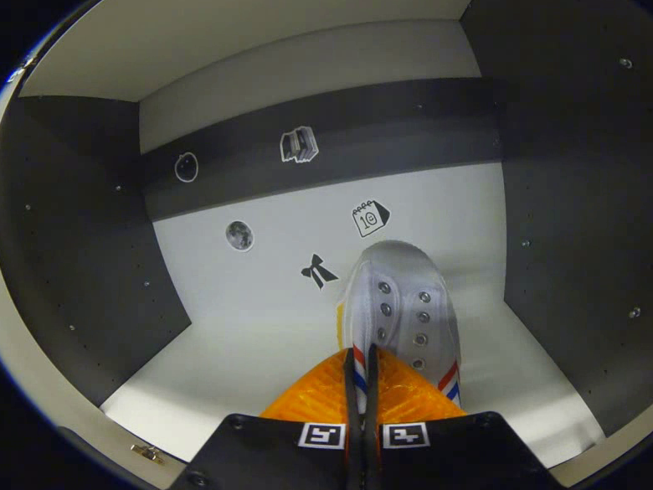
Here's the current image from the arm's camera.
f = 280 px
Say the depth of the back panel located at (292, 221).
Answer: approx. 307 millimeters
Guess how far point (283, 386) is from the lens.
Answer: approx. 245 millimeters
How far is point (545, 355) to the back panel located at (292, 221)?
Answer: approx. 328 millimeters
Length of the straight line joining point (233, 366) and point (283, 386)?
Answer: approx. 82 millimeters
